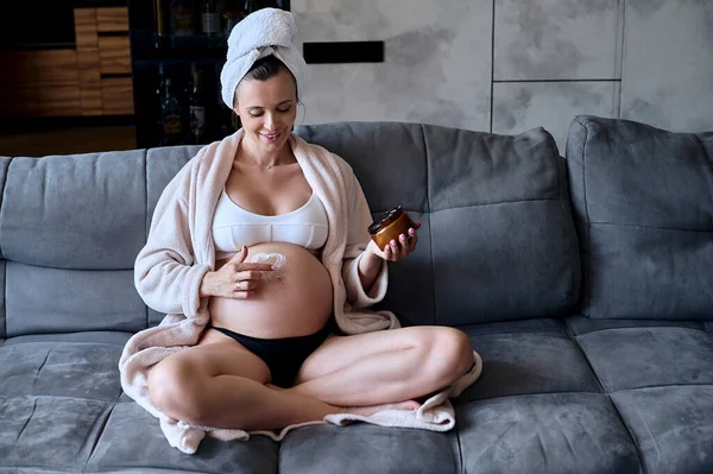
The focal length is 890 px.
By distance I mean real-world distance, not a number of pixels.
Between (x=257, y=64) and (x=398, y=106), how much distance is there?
4.86ft

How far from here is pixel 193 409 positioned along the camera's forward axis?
1698 millimetres

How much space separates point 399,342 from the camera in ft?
6.22

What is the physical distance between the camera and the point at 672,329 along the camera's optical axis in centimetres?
223

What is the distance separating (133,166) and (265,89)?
48 cm

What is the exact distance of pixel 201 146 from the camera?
2.30 metres

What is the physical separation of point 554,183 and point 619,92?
1.26m

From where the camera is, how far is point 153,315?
87.7 inches

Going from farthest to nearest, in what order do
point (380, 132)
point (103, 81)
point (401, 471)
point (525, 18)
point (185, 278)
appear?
point (103, 81) → point (525, 18) → point (380, 132) → point (185, 278) → point (401, 471)

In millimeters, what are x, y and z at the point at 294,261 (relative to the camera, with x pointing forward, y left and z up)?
(2002, 141, -56)

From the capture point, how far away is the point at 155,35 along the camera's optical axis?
3.51 m

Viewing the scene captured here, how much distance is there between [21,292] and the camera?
7.39 ft

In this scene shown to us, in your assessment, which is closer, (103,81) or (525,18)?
(525,18)

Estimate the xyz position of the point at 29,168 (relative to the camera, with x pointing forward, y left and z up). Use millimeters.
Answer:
(2289, 846, 178)

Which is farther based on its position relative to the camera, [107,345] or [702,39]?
[702,39]

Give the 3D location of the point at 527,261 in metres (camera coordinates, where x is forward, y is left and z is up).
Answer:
(2.28, -0.44, -0.06)

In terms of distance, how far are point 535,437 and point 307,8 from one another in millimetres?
2105

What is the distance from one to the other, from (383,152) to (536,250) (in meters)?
0.47

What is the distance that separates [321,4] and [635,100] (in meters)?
1.27

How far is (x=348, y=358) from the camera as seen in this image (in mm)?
1936

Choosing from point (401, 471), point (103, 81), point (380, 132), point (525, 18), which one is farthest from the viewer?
point (103, 81)

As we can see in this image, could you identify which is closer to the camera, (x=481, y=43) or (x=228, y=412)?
(x=228, y=412)

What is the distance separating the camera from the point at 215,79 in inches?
146
